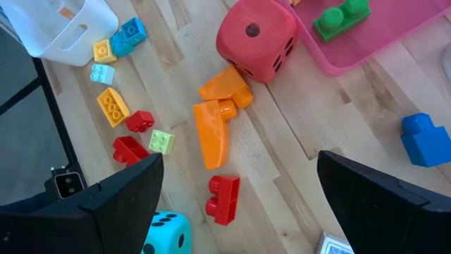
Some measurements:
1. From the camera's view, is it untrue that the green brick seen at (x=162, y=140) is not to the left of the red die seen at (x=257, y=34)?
yes
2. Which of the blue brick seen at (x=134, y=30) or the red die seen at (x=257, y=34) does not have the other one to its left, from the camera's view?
the blue brick
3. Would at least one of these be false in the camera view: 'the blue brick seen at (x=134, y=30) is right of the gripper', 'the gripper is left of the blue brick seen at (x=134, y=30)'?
yes
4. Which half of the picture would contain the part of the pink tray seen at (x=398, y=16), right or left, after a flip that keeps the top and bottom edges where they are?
left
